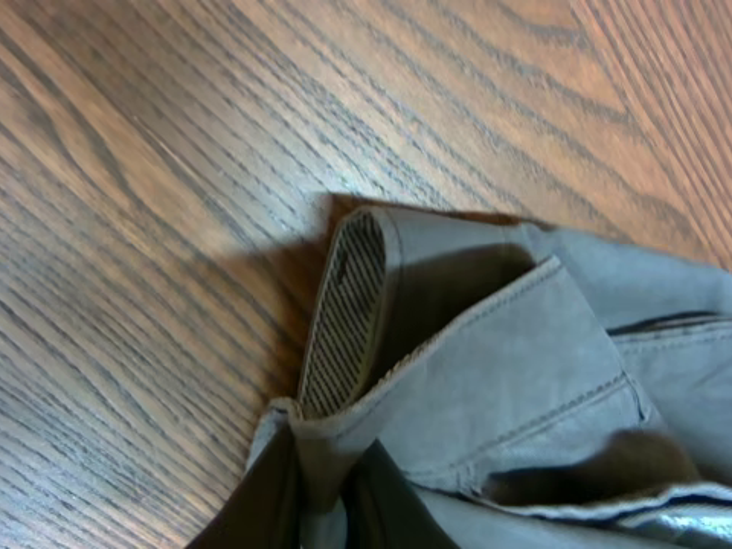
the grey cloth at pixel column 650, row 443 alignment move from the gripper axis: 12.9 cm to the right, then 7.3 cm down
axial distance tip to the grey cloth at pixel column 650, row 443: 7.6 cm
